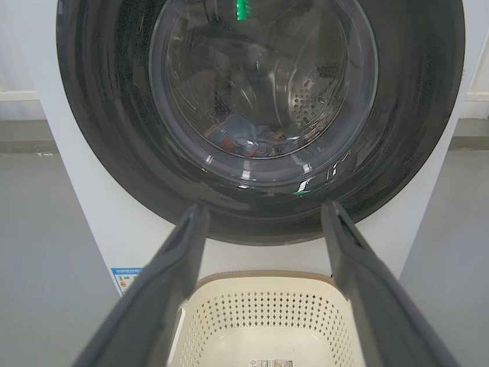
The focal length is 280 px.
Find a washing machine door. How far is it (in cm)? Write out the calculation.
Pixel: (412, 74)
Edges: (69, 102), (454, 102)
Size in pixels = 454 − 69 = 385 px
Real size ≈ 45.1 cm
Depth = focal length × real size / size in pixels = 280 × 45.1 / 385 = 32.8 cm
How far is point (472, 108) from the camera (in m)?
1.42
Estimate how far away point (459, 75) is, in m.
0.32
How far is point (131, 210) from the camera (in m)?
0.44
